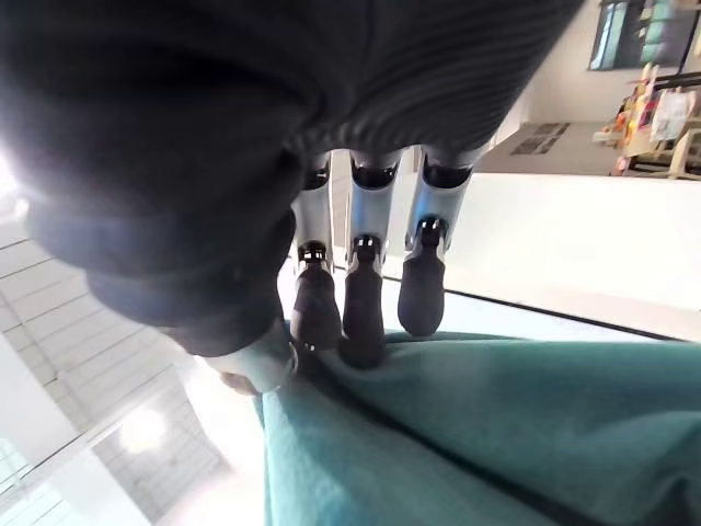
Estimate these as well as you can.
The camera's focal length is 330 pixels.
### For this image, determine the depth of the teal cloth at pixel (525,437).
Looks like 0.099 metres.

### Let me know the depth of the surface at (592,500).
Maybe 0.093 metres.

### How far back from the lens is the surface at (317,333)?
Roughly 0.119 metres from the viewpoint.

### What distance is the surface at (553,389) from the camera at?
0.104 metres from the camera.

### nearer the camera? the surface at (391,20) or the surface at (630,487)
Going with the surface at (391,20).

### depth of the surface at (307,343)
The camera is 0.118 metres from the surface at (307,343).

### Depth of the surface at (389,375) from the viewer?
It's about 0.113 metres away.

